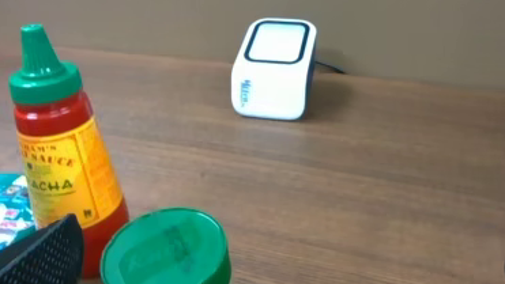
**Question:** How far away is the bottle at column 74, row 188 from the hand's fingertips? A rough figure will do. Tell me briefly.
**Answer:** About 240 millimetres from the bottle at column 74, row 188.

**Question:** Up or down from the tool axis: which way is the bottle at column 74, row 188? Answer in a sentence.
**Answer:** It's down in the gripper's frame.

